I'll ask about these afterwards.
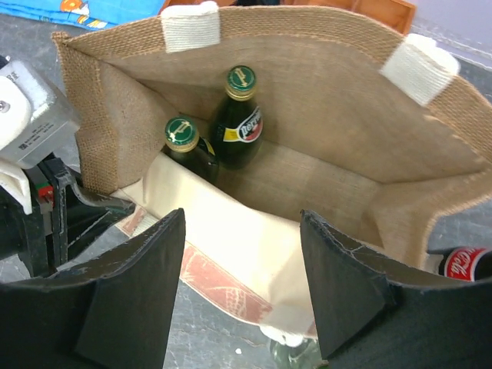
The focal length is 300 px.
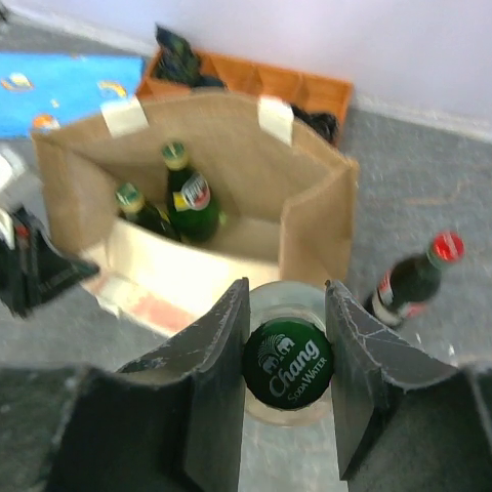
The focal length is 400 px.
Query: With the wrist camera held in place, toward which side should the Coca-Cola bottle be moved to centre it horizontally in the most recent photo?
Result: Left.
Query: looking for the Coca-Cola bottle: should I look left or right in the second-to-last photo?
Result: Right.
